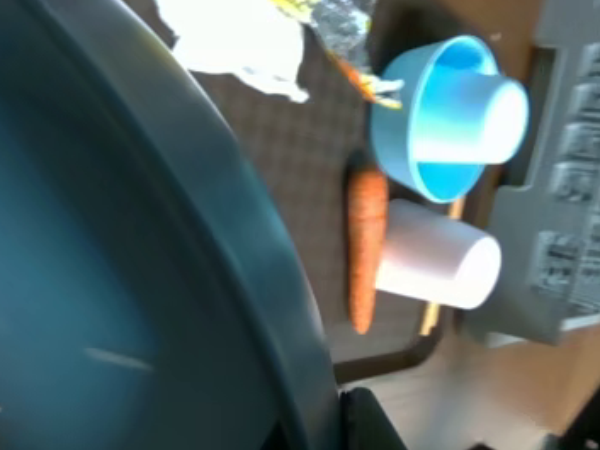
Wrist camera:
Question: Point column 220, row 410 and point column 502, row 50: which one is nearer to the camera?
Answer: Pretty sure it's point column 220, row 410.

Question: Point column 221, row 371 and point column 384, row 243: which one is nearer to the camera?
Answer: Pretty sure it's point column 221, row 371.

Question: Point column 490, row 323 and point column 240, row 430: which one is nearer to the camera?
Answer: Pretty sure it's point column 240, row 430.

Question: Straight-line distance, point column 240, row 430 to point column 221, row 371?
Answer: ~1.4 cm

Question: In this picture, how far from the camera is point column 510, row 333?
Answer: 55.9 cm from the camera.

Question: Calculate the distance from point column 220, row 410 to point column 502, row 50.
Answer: About 50.5 cm apart.

